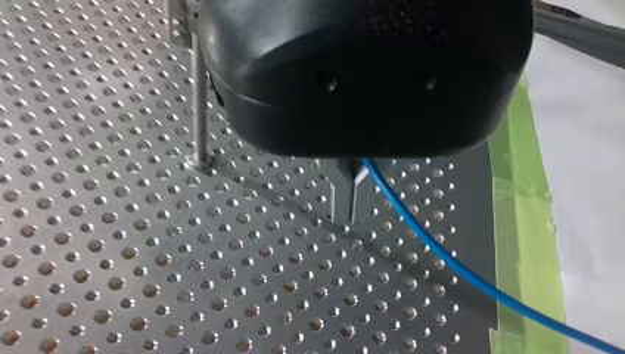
In this image, the depth of the spot at pixel (422,245) is roughly 318 millimetres.
In this image, the depth of the spot at pixel (124,201) is roughly 290 millimetres.
In this image, the depth of the post located at (199,103) is roughly 270 millimetres.
In this image, the depth of the spot at pixel (126,18) is roughly 378 millimetres.
In this image, the depth of the spot at pixel (532,118) is roughly 415 millimetres.
In this image, the depth of the spot at pixel (379,323) is roughly 281 millimetres.
Of the spot at pixel (582,83) and the spot at pixel (609,18), the shallower in depth is the spot at pixel (582,83).
